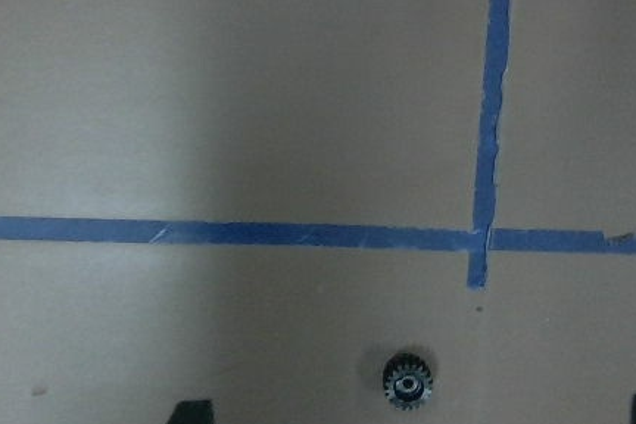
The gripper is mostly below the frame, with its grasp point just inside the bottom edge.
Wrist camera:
whats the distance to the small dark bearing gear at (408, 377) from the gripper fingers
Measure in mm.
=> The gap is 142 millimeters.
